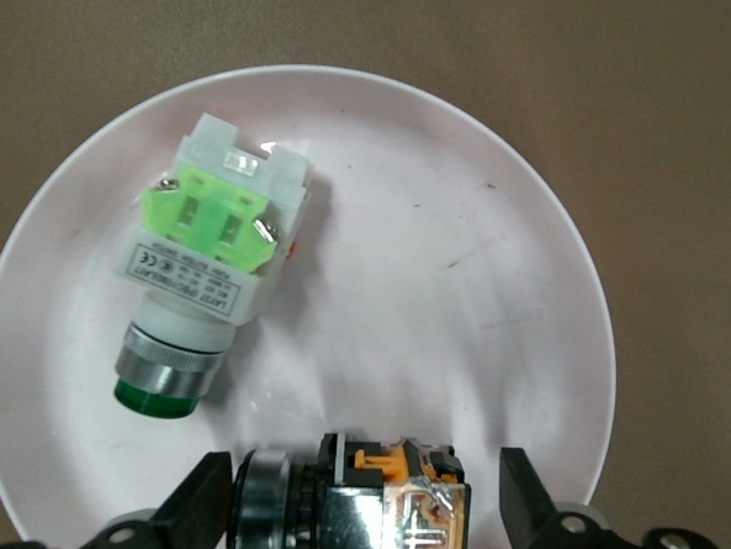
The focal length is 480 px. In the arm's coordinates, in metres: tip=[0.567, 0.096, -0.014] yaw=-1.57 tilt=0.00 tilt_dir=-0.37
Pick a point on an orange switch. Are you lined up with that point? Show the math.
Orange switch: at (359, 512)
Spot straight below the gripper: (368, 462)
Offset right in the picture ≈ 0.000 m
Offset up in the picture ≈ 0.001 m
Picture right, in the arm's axes = (cos(yaw), sin(yaw)) = (cos(-1.57), sin(-1.57)) = (0.001, -1.000)
Picture up, in the arm's axes = (-sin(yaw), cos(yaw)) = (1.000, 0.001)
Move = offset right × picture right + offset up × picture up = 0.000 × (0.001, -1.000) + 0.001 × (1.000, 0.001) = (0.001, 0.000) m
Goal = tip + move = (0.567, 0.096) + (0.001, 0.000) = (0.568, 0.096) m
Length of the move = √(0.001² + 0.000²) = 0.001 m
Lined up (within 0.02 m)? 0.001 < 0.02, so yes
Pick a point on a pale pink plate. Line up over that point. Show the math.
Pale pink plate: at (469, 264)
Spot straight below the gripper: (368, 462)
Offset right in the picture ≈ 0.035 m
Offset up in the picture ≈ 0.068 m
Picture right, in the arm's axes = (cos(yaw), sin(yaw)) = (cos(-1.57), sin(-1.57)) = (0.001, -1.000)
Picture up, in the arm's axes = (-sin(yaw), cos(yaw)) = (1.000, 0.001)
Move = offset right × picture right + offset up × picture up = 0.035 × (0.001, -1.000) + 0.068 × (1.000, 0.001) = (0.068, -0.035) m
Goal = tip + move = (0.567, 0.096) + (0.068, -0.035) = (0.635, 0.061) m
Length of the move = √(0.068² + (-0.035)²) = 0.076 m
Lined up to begin with (within 0.02 m)? 0.076 ≥ 0.02, so no
